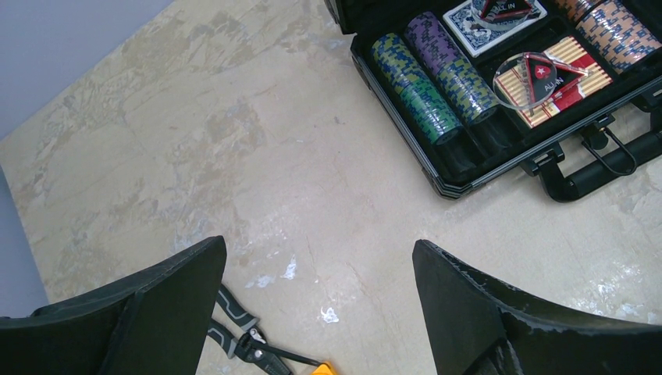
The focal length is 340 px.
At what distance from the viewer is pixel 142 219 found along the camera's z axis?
46.3 centimetres

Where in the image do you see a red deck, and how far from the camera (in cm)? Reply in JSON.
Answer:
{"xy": [574, 66], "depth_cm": 34.5}

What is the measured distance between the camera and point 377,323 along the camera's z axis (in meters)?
0.37

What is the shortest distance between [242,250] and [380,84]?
0.26 metres

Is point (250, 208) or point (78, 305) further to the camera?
point (250, 208)

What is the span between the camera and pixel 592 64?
34.2 centimetres

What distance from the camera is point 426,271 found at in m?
0.13

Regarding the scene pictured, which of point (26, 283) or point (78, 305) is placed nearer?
point (78, 305)

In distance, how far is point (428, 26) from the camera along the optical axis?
0.37 metres

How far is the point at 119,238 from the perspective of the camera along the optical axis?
0.47m

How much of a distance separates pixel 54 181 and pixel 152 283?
1.873 feet

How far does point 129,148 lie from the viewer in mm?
491

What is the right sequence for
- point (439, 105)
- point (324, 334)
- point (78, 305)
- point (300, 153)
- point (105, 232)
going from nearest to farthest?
point (78, 305)
point (439, 105)
point (324, 334)
point (300, 153)
point (105, 232)

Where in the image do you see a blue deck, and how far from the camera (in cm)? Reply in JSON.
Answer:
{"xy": [468, 23], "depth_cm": 38.2}

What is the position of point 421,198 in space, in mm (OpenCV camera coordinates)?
(98, 11, 385)

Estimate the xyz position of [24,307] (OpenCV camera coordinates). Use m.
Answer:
(-0.425, 0.162, 0.457)

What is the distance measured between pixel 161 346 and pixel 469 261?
33.3 centimetres

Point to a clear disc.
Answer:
[539,72]

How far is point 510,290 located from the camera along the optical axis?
88mm

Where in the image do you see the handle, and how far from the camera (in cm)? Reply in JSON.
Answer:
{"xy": [601, 168], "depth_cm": 33.1}

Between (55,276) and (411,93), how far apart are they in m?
0.55
